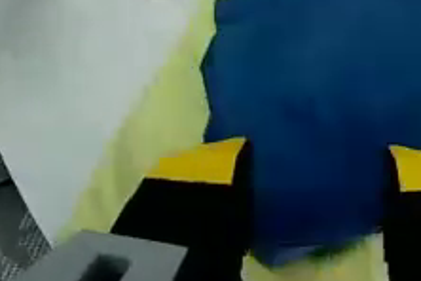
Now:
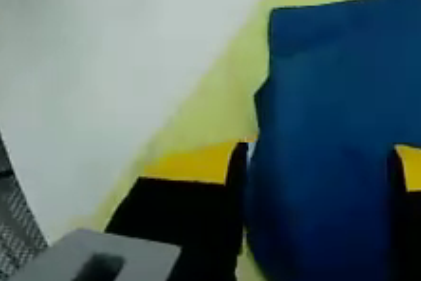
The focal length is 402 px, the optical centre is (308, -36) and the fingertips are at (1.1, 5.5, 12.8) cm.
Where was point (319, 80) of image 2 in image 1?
[253, 46]
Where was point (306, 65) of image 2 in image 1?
[241, 36]
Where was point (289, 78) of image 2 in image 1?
[227, 48]
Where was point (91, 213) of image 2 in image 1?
[75, 207]
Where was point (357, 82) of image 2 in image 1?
[286, 43]
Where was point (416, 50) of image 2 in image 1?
[339, 9]
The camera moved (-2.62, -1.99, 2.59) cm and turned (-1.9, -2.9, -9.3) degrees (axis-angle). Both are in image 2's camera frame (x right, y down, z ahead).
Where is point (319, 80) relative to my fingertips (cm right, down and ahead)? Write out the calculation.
Match in image 1: (253, 46)
Lens distortion: small
With the camera's turn undone = (253, 46) rotated by (1.9, 2.9, 9.3) degrees = (263, 24)
Parallax in x = 263 − 319 = -56 px
Pixels from centre = 263 − 308 = -45 px
Depth = (focal length × move right − pixels from centre × move ahead) / parallax = (402 × (-2.62) − (-45) × 2.59) / (-56) = (-1053.24 − (-116.55)) / (-56) = -936.69 / (-56) = 16.7 cm
Right of the camera = (x − centre x) × depth / focal length = (319 − 308) × 16.7 / 402 = 0.5 cm
Down from the camera = (y − centre y) × depth / focal length = (80 − (-36)) × 16.7 / 402 = 4.8 cm
From the fingertips = (right, down, depth) − fingertips = (0.5, 4.8, 16.7) − (1.1, 5.5, 12.8) = (-0.6, -0.7, 3.9) cm
Is that point where the fingertips would close? no
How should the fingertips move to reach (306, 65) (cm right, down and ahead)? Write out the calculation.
Match in image 1: (241, 36)
Lens distortion: small
With the camera's turn undone = (241, 36) rotated by (1.9, 2.9, 9.3) degrees = (252, 12)
Parallax in x = 252 − 306 = -54 px
Pixels from centre = 252 − 308 = -56 px
Depth = (focal length × move right − pixels from centre × move ahead) / parallax = (402 × (-2.62) − (-56) × 2.59) / (-54) = (-1053.24 − (-145.04)) / (-54) = -908.2 / (-54) = 16.8 cm
Right of the camera = (x − centre x) × depth / focal length = (306 − 308) × 16.8 / 402 = -0.1 cm
Down from the camera = (y − centre y) × depth / focal length = (65 − (-36)) × 16.8 / 402 = 4.2 cm
From the fingertips = (right, down, depth) − fingertips = (-0.1, 4.2, 16.8) − (1.1, 5.5, 12.8) = (-1.2, -1.3, 4.0) cm
Is that point where the fingertips would close? no
